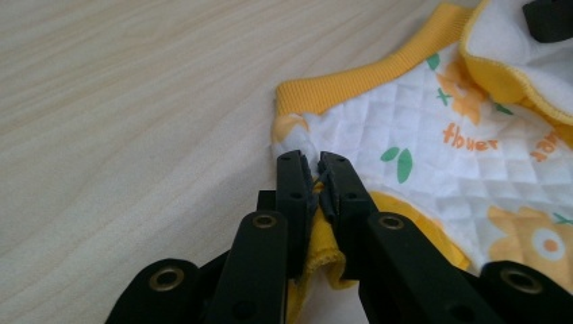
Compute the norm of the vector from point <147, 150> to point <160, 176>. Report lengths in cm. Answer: 1.3 centimeters
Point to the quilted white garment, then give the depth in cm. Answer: <466, 162>, 10.4 centimeters
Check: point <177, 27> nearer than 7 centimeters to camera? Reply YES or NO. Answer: NO
